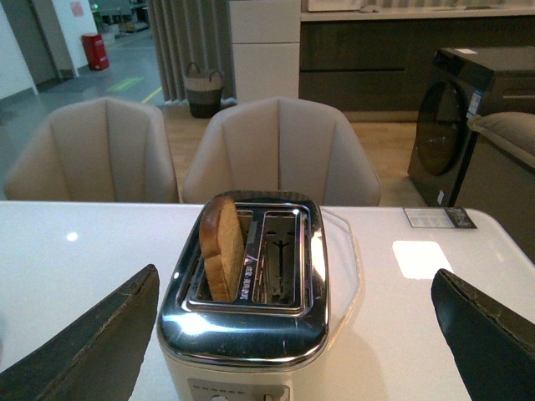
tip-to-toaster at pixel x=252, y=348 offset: Left: 0.02 m, down: 0.16 m, forward: 0.09 m.
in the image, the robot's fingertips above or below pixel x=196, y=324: Above.
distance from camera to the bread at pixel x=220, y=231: 0.33 m.
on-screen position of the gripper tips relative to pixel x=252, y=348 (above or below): Above.
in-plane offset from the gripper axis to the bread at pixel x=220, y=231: Left: 0.05 m, down: 0.12 m.
